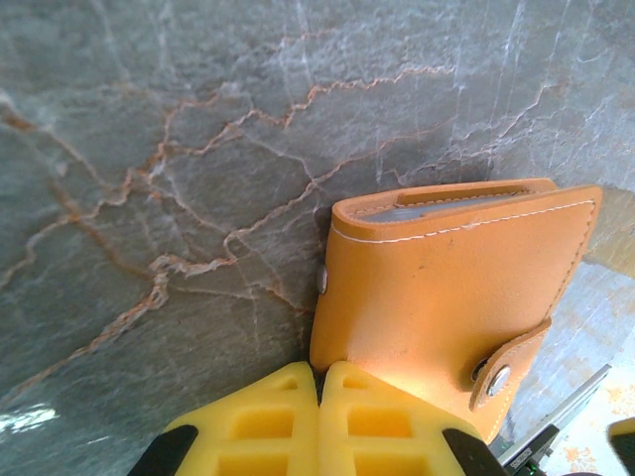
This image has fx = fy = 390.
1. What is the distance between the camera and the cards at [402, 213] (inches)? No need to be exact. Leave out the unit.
3
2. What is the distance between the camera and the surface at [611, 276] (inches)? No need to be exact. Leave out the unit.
11
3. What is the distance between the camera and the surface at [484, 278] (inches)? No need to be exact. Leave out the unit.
3
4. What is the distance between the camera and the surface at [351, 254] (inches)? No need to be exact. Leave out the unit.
3
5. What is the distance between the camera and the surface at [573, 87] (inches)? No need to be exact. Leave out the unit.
5
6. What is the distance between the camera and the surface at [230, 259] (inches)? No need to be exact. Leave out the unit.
3
